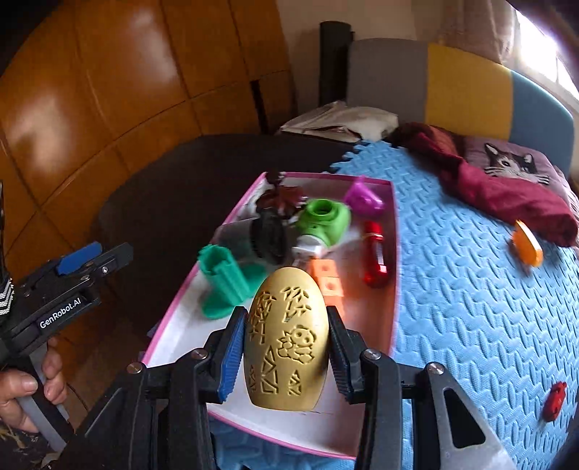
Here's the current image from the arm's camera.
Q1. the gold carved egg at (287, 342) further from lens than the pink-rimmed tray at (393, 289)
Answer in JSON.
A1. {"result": false}

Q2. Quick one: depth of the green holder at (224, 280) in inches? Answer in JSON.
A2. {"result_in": 6.9}

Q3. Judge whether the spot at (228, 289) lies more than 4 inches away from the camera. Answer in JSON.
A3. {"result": true}

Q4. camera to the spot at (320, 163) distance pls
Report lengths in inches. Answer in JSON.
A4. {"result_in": 15.6}

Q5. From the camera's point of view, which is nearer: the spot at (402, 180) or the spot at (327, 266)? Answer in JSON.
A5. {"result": "spot at (327, 266)"}

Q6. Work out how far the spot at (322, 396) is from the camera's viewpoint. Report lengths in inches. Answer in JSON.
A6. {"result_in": 5.6}

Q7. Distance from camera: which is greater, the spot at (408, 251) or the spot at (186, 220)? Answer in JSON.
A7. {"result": "spot at (186, 220)"}

